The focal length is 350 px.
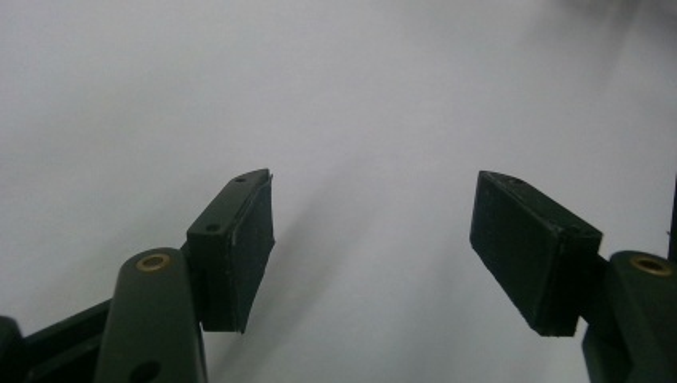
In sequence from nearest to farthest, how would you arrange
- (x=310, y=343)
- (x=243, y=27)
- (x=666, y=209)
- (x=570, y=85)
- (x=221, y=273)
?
1. (x=221, y=273)
2. (x=310, y=343)
3. (x=243, y=27)
4. (x=666, y=209)
5. (x=570, y=85)

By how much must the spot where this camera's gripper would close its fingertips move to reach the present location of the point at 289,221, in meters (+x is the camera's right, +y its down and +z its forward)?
(-0.030, 0.006, 0.028)

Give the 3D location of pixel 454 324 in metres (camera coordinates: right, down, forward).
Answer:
(0.047, 0.054, 0.139)

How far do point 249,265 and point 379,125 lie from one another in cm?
11.1

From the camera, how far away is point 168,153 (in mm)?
140

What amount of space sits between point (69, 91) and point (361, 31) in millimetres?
145

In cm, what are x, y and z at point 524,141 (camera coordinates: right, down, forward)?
(10.4, -2.8, 19.1)

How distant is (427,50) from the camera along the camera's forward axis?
0.665 feet

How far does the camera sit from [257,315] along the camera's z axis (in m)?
0.123

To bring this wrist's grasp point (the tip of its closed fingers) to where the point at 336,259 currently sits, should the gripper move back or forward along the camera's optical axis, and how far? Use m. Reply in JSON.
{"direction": "forward", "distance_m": 0.026}

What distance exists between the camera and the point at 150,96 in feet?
0.487

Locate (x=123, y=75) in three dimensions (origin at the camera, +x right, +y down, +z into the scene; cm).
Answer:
(-9.3, -5.0, 15.0)

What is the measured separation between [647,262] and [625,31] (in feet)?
0.951

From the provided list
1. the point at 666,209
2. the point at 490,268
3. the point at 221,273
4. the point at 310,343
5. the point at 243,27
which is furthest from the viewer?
the point at 666,209

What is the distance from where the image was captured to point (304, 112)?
0.538 ft

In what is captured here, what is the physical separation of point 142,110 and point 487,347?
17.3cm

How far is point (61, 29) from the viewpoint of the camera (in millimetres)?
152

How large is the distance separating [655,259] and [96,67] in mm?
197

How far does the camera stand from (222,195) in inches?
3.37

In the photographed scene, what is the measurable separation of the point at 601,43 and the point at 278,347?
0.297 metres

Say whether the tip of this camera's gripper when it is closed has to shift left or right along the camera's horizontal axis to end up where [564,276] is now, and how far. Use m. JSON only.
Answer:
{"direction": "right", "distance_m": 0.036}

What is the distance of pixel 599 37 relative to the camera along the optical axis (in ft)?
0.829

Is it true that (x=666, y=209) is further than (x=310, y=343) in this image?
Yes

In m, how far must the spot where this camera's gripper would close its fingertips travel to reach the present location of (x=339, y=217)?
0.035

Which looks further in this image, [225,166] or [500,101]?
[500,101]

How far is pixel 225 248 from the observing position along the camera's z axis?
2.69 inches

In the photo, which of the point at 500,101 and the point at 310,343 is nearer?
the point at 310,343
